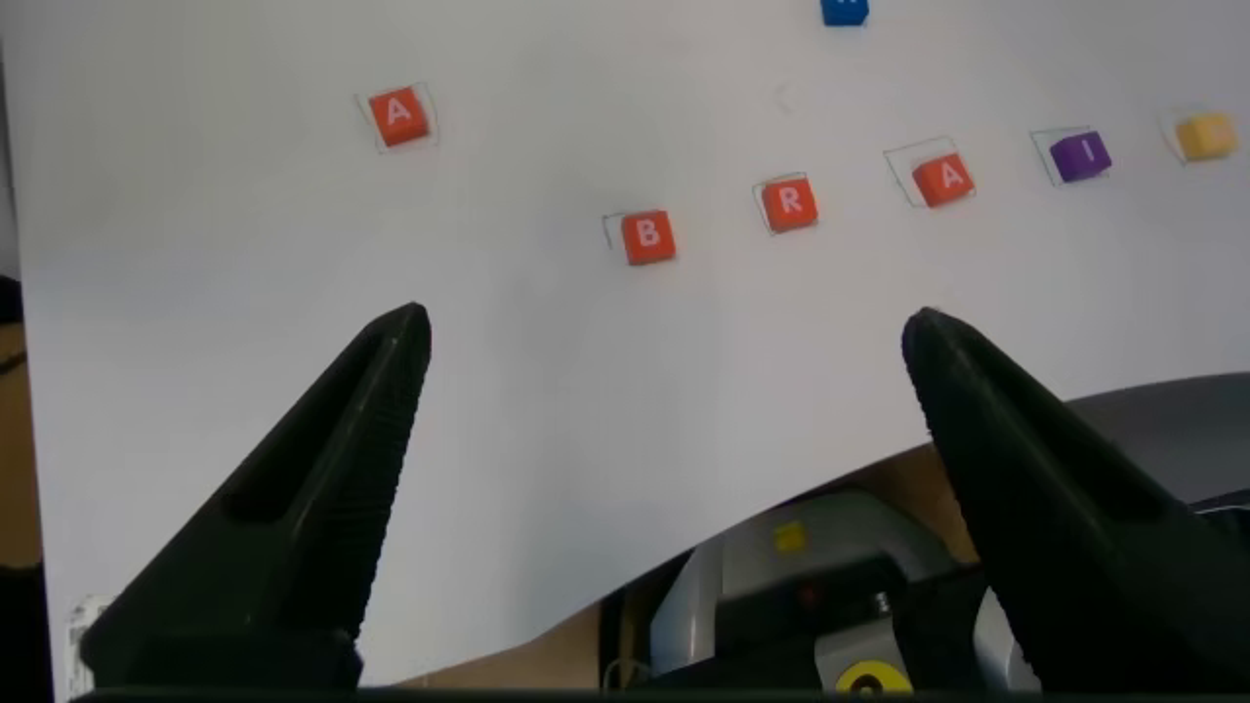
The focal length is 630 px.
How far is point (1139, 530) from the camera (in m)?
0.076
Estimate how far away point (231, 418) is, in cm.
37.8
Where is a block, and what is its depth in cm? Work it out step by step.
Pixel: (645, 225)
Opposite edges: (641, 214), (654, 263)
Size in the image = √((654 - 641)² + (263 - 214)²) = 51 px
Physical size ≈ 3.4 cm
Depth = focal length · physical size / size in the image = 630 · 3.4 / 51 = 42.0 cm
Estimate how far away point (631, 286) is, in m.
0.420
